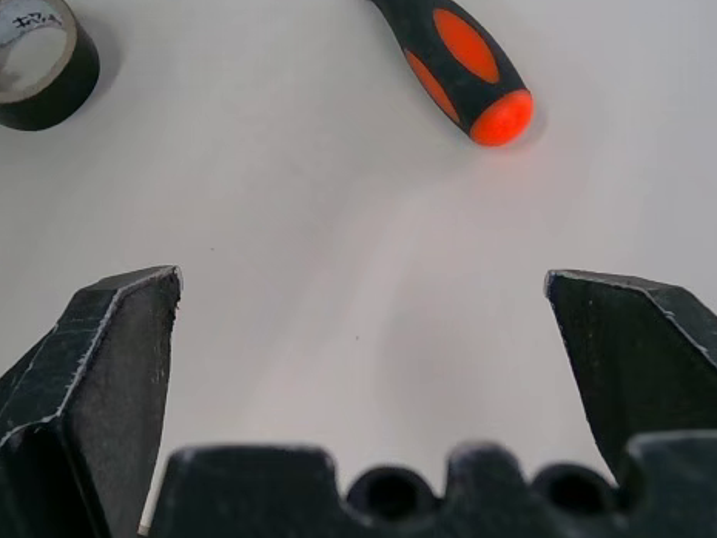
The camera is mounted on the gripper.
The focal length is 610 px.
In this photo, of point (494, 93) and the tape roll at (20, 53), the more distant one is the tape roll at (20, 53).
Seen from the camera, point (247, 270) lies at a depth of 21 cm.
Between point (210, 495) and point (381, 65), the one more in the foreground is point (210, 495).
From the lens, point (124, 208) is about 22 cm away.
Measured in 3D, the distance from the tape roll at (20, 53) to point (381, 65) is 15 cm.
